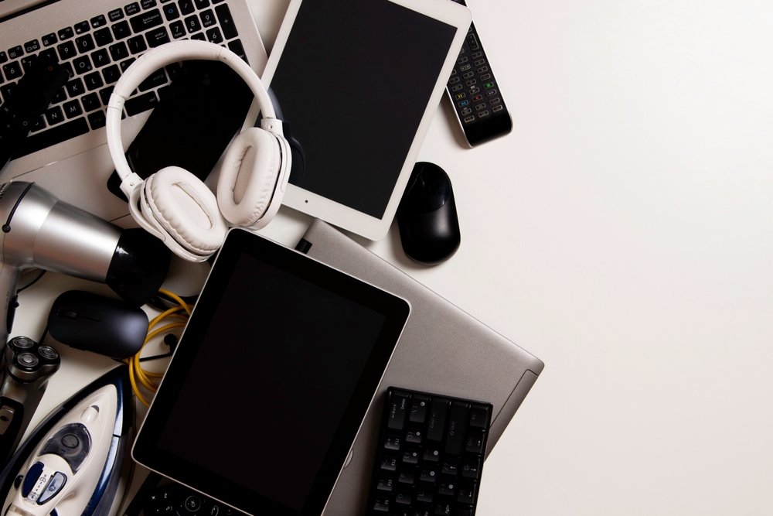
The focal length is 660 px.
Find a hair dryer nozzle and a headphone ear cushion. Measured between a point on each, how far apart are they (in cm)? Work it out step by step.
Hair dryer nozzle: at (137, 266), depth ≈ 64.5 cm
Headphone ear cushion: at (247, 178), depth ≈ 61.8 cm
Gap in the image plane ≈ 14.1 cm
Depth gap = 64.5 − 61.8 = 2.7 cm
Distance = √(gap in the image plane² + depth gap²) = √(14.1² + 2.7²) = 14.4 cm
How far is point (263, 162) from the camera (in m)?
0.589
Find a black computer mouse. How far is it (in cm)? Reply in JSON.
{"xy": [428, 216], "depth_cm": 67.3}
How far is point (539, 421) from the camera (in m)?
0.714
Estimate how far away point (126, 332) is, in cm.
64.3
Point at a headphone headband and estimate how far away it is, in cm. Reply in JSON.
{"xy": [166, 59], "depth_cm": 59.9}
